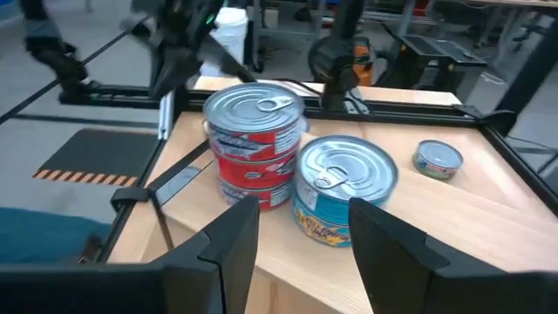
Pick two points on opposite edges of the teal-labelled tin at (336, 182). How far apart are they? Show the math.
True size ≈ 10.1 cm
Opposite edges: (301, 228), (368, 142)
Size in pixels = √((368 − 301)² + (228 − 142)²) = 109 px
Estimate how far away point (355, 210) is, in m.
0.10
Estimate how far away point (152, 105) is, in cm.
65.7
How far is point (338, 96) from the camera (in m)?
0.65
